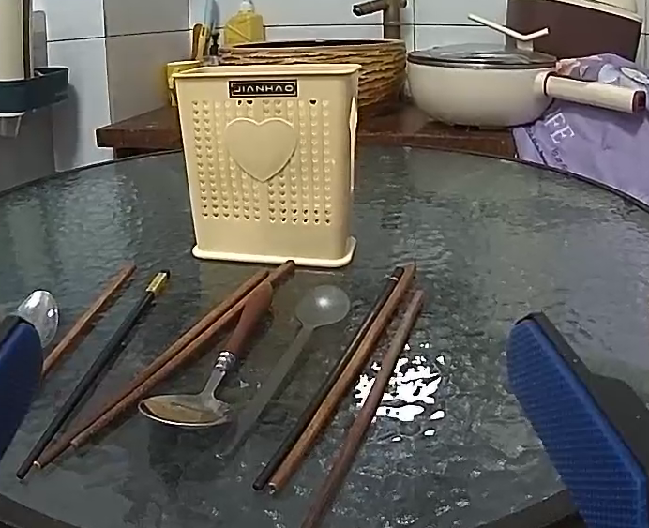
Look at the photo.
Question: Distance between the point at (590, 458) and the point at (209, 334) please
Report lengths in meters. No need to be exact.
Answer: 0.30 m.

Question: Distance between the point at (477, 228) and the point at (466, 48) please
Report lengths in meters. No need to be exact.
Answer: 0.59 m.

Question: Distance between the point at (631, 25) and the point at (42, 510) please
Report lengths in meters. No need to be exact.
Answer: 1.23 m.

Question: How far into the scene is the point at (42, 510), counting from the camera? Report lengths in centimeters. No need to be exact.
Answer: 22 cm.

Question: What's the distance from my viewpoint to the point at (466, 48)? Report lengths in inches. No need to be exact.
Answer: 39 in.

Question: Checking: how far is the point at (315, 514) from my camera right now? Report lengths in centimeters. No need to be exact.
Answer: 23 cm.

